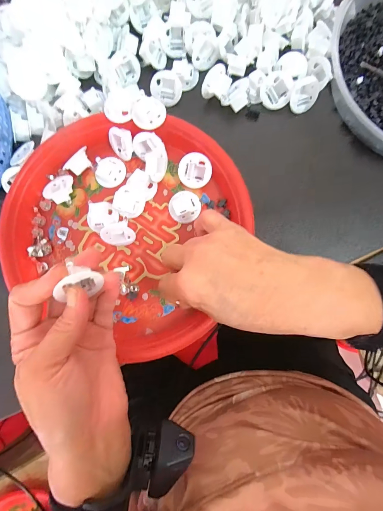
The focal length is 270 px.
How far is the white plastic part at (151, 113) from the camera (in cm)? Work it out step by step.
Edge pixels: (131, 113), (166, 113)
True size ≈ 3.5 cm
Size in pixels = 166 - 131 = 35 px
Depth = focal length · true size / size in pixels = 270 · 3.5 / 35 = 27.0 cm
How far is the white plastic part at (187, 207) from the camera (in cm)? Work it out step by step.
Edge pixels: (184, 190), (184, 223)
True size ≈ 3.5 cm
Size in pixels = 223 - 190 = 33 px
Depth = focal length · true size / size in pixels = 270 · 3.5 / 33 = 28.6 cm
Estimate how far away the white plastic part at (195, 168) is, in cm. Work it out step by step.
Edge pixels: (194, 152), (194, 189)
True size ≈ 3.8 cm
Size in pixels = 189 - 152 = 37 px
Depth = focal length · true size / size in pixels = 270 · 3.8 / 37 = 27.7 cm
